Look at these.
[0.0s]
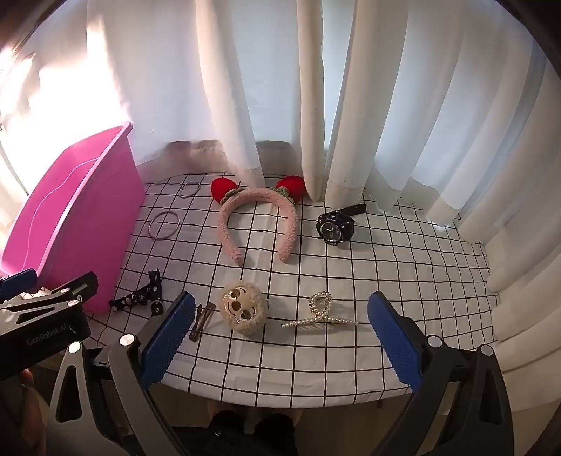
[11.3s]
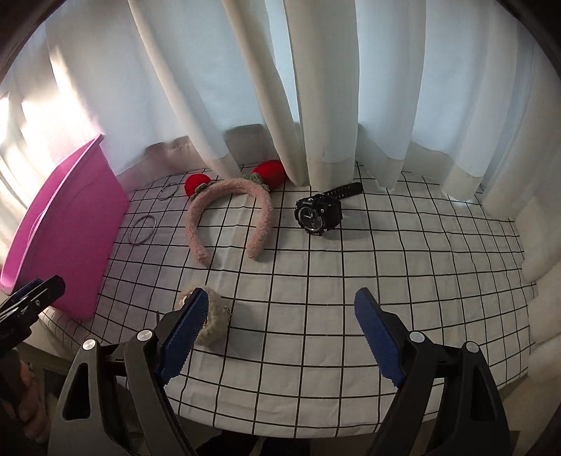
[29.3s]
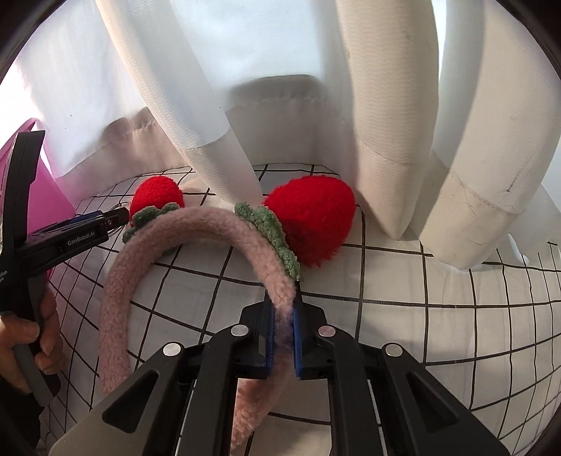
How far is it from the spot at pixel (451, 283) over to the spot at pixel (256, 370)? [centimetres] ~13.3 centimetres
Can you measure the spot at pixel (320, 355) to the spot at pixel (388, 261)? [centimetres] ~8.8 centimetres
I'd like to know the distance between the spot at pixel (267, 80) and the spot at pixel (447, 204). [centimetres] ~14.8 centimetres
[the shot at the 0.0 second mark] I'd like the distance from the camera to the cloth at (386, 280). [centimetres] ~35.1 centimetres
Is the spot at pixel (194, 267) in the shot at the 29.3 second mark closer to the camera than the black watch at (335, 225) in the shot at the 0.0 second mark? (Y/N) Y
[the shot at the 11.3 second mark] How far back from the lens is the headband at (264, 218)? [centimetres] ~31.2 centimetres
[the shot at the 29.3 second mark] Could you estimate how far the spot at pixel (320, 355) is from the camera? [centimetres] ~6.7 centimetres
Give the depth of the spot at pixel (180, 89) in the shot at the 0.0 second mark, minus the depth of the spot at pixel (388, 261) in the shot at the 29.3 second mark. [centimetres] 19.3 centimetres
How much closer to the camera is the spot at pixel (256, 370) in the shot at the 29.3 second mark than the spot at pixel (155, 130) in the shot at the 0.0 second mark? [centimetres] 31.1 centimetres
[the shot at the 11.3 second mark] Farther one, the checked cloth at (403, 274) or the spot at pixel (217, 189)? the spot at pixel (217, 189)
